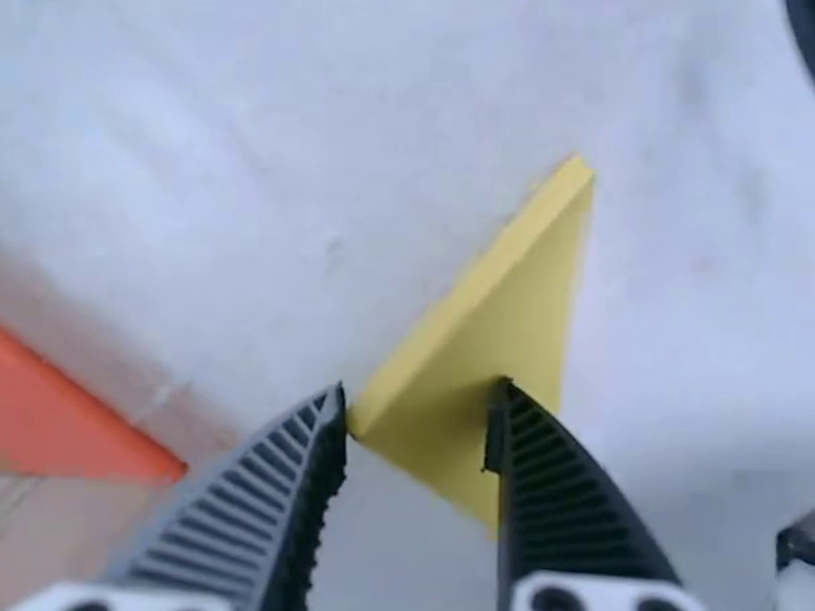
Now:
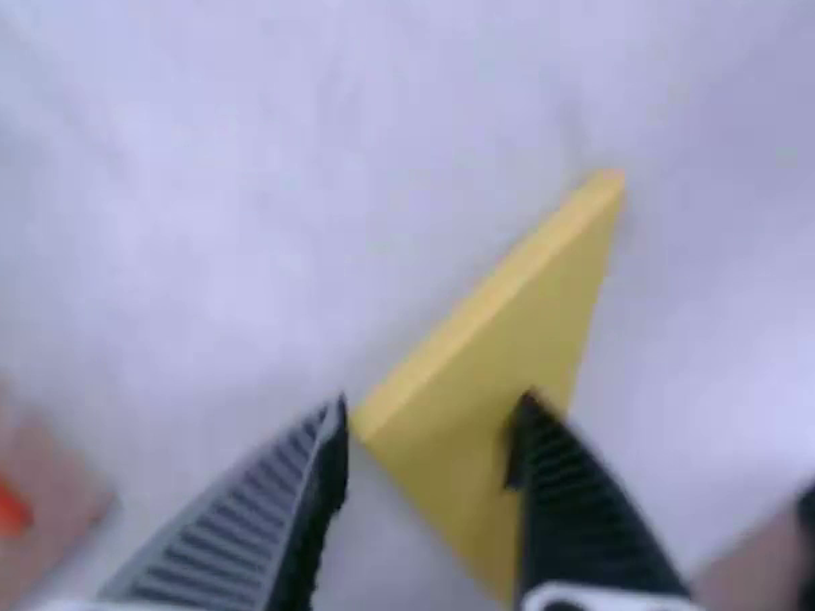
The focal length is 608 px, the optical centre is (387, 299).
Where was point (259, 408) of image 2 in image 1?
hidden
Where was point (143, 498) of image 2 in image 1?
hidden
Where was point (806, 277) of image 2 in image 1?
out of view
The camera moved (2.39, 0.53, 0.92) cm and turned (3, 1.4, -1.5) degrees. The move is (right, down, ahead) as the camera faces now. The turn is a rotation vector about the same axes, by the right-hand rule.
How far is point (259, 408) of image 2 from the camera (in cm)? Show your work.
In image 1: hidden, so can't triangulate
Depth by eye ≈ 12.6 cm
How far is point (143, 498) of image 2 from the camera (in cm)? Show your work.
In image 1: hidden, so can't triangulate
Depth by eye ≈ 13.2 cm
